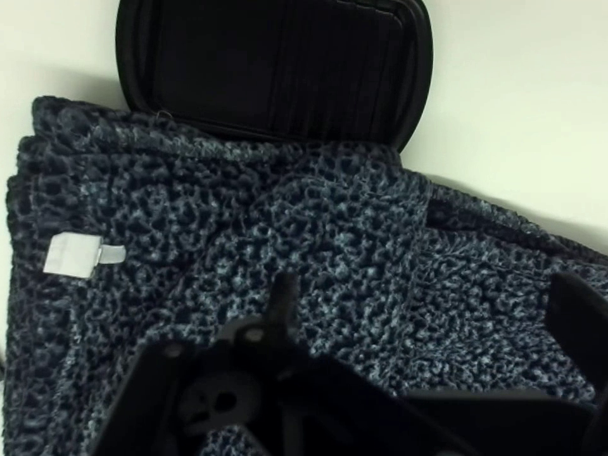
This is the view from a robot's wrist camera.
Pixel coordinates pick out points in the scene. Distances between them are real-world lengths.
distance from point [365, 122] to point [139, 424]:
370 millimetres
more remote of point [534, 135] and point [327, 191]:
Point [534, 135]
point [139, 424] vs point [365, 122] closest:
Point [139, 424]
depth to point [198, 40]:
405 millimetres
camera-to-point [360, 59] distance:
413 millimetres
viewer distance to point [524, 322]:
425 millimetres
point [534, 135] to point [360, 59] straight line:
187 millimetres
